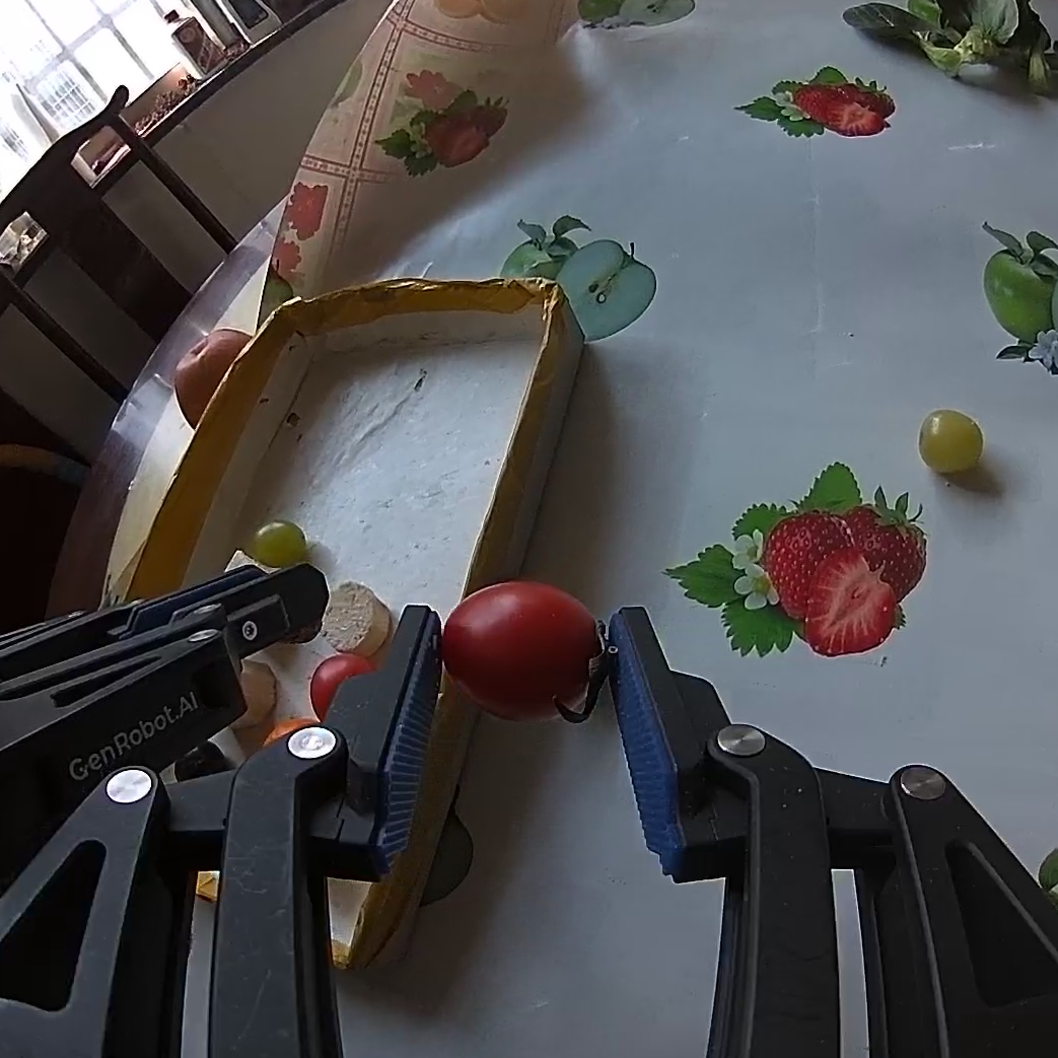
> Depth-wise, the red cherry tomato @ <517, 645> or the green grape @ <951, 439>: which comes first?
The red cherry tomato is the nearer one.
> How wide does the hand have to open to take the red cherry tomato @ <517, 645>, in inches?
Best guess: 1.2 inches.
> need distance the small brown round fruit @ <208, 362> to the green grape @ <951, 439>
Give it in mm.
About 373 millimeters apart.
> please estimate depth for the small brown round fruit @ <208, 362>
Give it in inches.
Around 13.1 inches.
